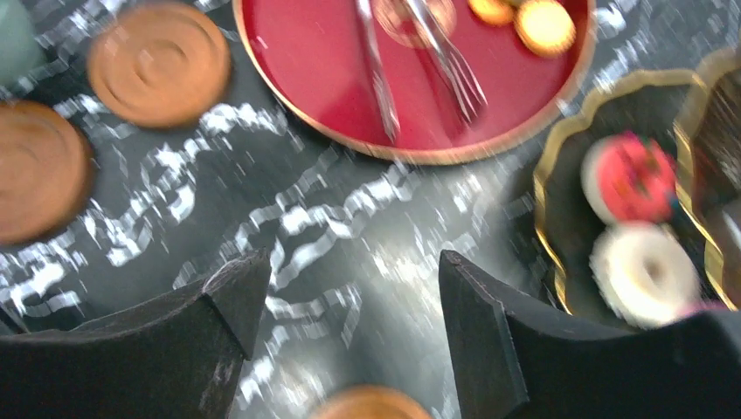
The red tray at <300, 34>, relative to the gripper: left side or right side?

left

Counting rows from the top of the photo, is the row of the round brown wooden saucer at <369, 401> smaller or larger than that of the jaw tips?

Larger

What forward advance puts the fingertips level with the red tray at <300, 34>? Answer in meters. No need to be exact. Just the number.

0.24

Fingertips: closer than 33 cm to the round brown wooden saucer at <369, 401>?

Yes

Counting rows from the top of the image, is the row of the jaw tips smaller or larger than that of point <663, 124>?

Larger

